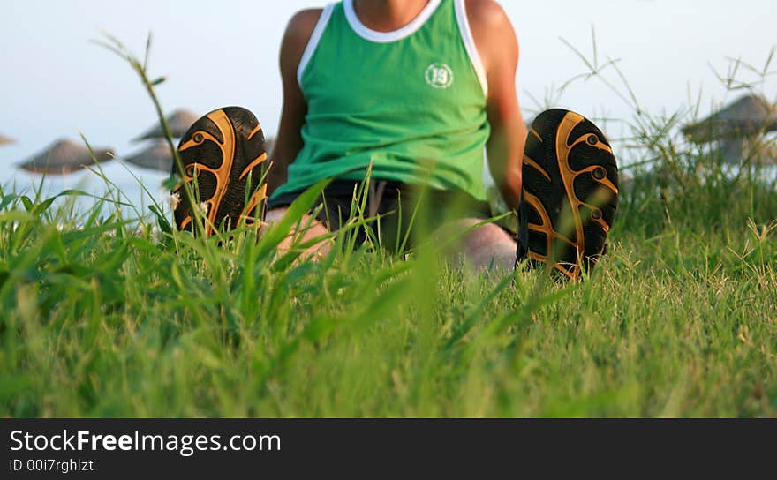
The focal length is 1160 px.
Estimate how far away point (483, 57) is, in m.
2.440
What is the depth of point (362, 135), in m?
2.392
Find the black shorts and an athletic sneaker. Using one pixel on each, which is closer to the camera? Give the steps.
Black shorts: pixel (391, 206), depth ≈ 234.3 cm
Athletic sneaker: pixel (567, 194), depth ≈ 197.1 cm
Comparison: 197.1 < 234.3
Closer: athletic sneaker
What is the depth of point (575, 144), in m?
1.966
